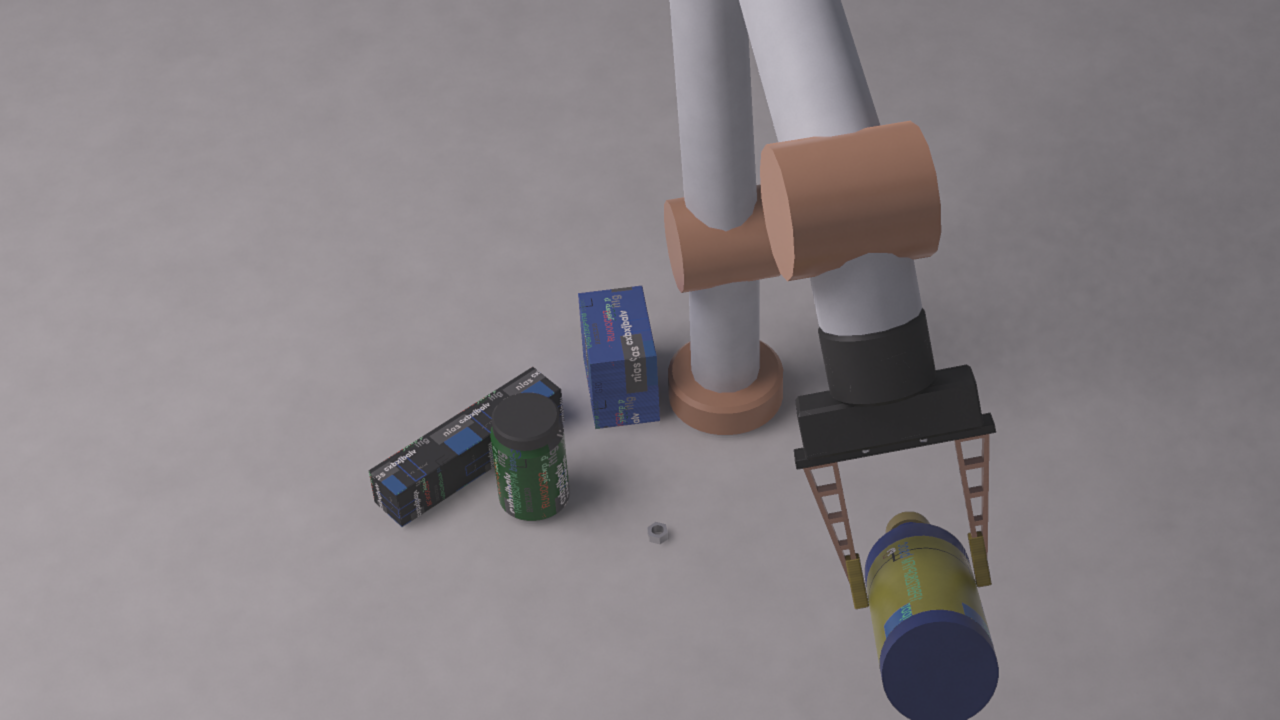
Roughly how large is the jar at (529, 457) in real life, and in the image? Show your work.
Real span ≈ 11.1 cm
Edge pixels: (523, 393), (536, 520)
Span in pixels = √((536 − 523)² + (520 − 393)²) = 128 px
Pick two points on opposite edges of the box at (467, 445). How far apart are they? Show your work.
Real span ≈ 5.6 cm
Edge pixels: (450, 418), (485, 472)
Span in pixels = √((485 − 450)² + (472 − 418)²) = 64 px
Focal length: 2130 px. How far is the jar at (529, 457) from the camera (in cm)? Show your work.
Distance from the camera = focal length × real span ÷ span in pixels = 2130 × 11.1 ÷ 128 = 184.7 cm
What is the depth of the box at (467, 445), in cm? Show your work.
Distance from the camera = focal length × real span ÷ span in pixels = 2130 × 5.6 ÷ 64 = 186.4 cm
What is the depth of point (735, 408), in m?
1.838
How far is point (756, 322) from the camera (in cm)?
181.4
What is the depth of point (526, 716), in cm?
165.7
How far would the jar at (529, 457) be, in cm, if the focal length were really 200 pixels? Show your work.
Distance from the camera = focal length × real span ÷ span in pixels = 200 × 11.1 ÷ 128 = 17.3 cm
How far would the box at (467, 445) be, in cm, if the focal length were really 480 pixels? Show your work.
Distance from the camera = focal length × real span ÷ span in pixels = 480 × 5.6 ÷ 64 = 42.0 cm
